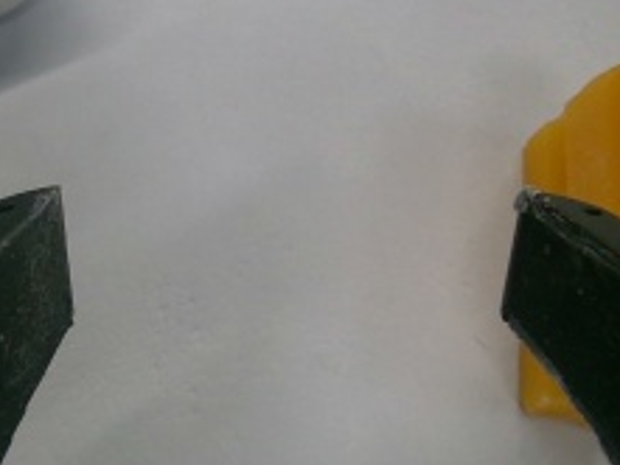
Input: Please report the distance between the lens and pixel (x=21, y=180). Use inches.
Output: approximately 7.5 inches
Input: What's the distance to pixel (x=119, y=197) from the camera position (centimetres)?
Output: approximately 19.5 centimetres
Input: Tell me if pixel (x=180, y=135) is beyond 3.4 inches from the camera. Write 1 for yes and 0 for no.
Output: 1
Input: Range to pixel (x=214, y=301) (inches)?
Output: approximately 7.4 inches
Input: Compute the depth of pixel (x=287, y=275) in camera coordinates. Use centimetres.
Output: approximately 19.8 centimetres
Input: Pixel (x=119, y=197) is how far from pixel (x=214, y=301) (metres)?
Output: approximately 0.047 metres
